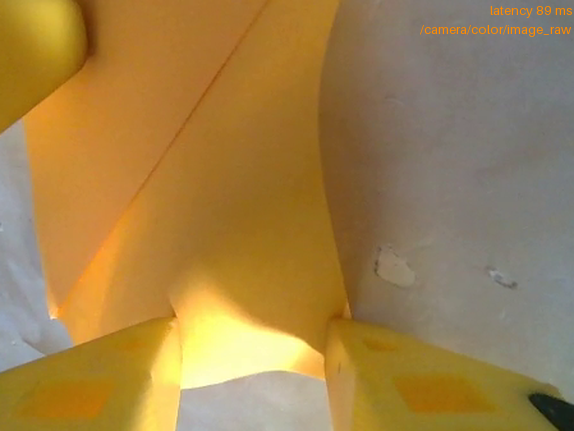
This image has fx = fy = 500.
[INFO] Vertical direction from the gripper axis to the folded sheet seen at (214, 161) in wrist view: up
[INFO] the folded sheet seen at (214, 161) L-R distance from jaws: left: 8 millimetres
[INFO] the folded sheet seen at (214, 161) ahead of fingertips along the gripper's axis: 19 millimetres
